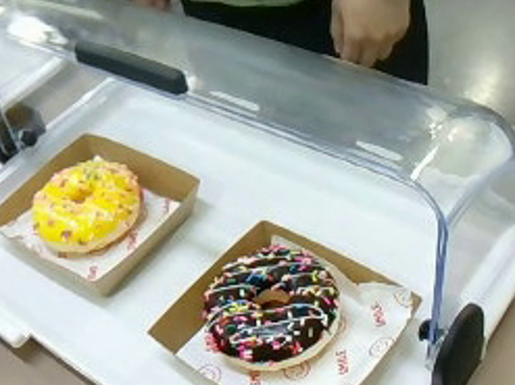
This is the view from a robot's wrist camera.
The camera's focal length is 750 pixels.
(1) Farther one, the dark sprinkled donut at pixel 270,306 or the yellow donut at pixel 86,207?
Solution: The yellow donut
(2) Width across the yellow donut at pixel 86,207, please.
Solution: 9.1 centimeters
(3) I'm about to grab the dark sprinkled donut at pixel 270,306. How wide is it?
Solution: 9.2 centimeters
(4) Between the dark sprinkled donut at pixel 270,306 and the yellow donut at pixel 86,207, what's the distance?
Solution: 18.9 centimeters
